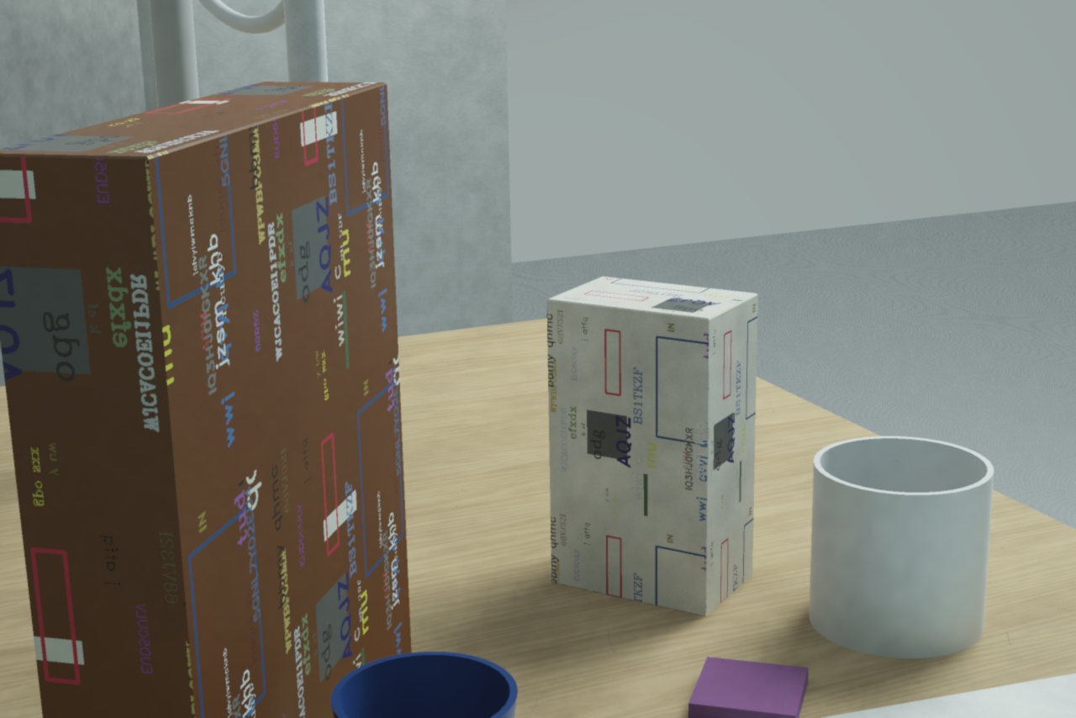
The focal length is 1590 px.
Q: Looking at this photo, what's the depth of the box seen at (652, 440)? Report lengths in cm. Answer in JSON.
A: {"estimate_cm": 84.7}
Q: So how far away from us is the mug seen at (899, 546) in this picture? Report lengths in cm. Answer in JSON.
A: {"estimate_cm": 79.0}
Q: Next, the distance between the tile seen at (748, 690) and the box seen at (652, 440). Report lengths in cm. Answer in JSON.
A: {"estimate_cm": 15.0}
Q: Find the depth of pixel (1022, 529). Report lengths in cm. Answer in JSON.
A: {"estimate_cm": 96.9}
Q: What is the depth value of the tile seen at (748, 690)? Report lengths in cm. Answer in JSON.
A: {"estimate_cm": 75.7}
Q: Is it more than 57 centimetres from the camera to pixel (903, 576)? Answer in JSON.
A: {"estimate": true}
